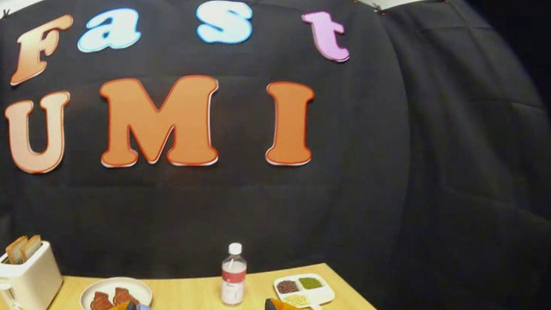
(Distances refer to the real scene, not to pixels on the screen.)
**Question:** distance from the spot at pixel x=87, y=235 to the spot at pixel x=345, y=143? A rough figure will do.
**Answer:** It comes to 0.93 meters.

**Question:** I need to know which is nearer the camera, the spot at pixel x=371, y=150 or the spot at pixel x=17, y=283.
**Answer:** Should be the spot at pixel x=17, y=283.

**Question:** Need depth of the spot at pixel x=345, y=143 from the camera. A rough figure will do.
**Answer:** Estimated at 0.86 meters.

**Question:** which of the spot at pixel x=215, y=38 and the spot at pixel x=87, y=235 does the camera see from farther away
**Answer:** The spot at pixel x=215, y=38 is further away.

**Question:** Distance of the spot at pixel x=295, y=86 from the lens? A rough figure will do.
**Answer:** Maybe 0.79 meters.

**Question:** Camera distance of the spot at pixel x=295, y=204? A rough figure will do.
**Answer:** The depth is 0.79 meters.

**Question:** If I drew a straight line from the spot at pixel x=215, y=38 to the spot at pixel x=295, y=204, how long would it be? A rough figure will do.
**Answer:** roughly 0.66 meters

